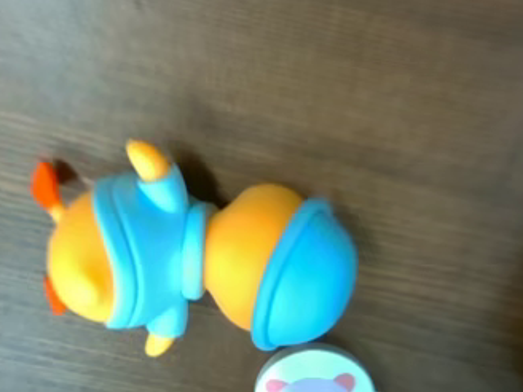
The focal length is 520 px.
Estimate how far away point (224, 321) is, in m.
0.22
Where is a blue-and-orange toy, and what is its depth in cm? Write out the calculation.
Position in the image: (147, 247)
Endpoints: (53, 218), (343, 311)
Apparent size = √((343 - 53)² + (311 - 218)²) = 305 px
True size ≈ 10.4 cm
Distance from the camera = focal length · true size / apparent size = 520 · 10.4 / 305 = 17.7 cm
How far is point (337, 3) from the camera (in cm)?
17.7
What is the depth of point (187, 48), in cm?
18.6
